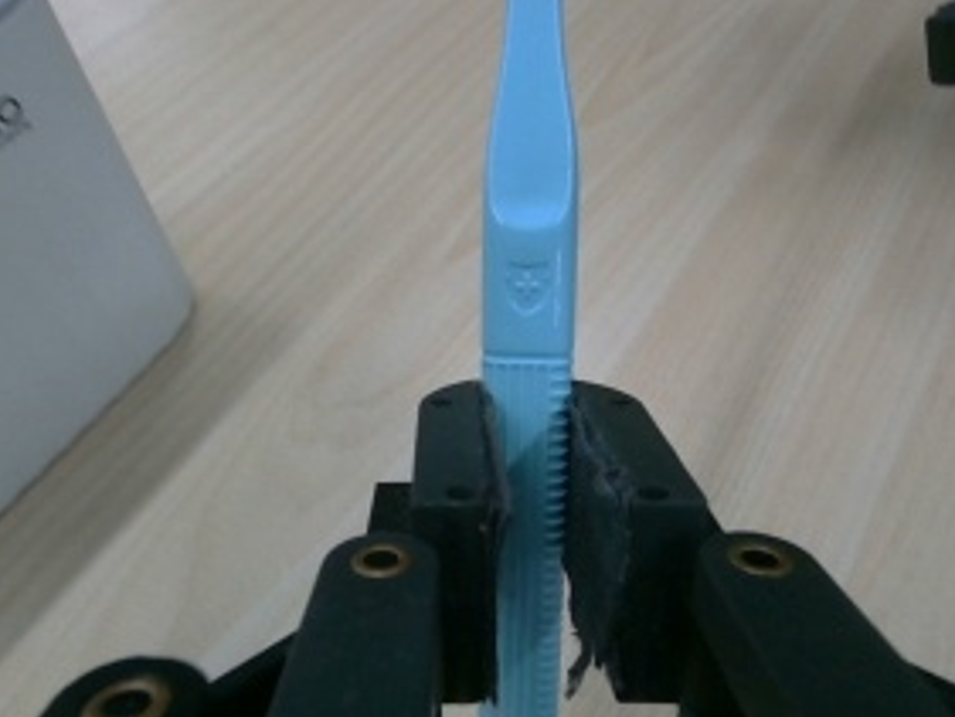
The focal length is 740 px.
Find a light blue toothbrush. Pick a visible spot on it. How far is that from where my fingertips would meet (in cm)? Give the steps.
Where the fingertips would meet: at (532, 433), depth ≈ 11.2 cm
Light blue toothbrush: at (528, 239), depth ≈ 8.9 cm
Forward = object depth − fingertip depth = 8.9 − 11.2 = -2.3 cm
Right of the fingertips ≈ -0.3 cm
Down from the fingertips ≈ -2.5 cm
Total distance = √(forward² + right² + down²) = √((-2.3)² + (-0.3)² + (-2.5)²) = 3.4 cm
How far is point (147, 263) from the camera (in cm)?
21.4
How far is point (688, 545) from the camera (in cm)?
7.4
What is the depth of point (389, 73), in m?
0.326
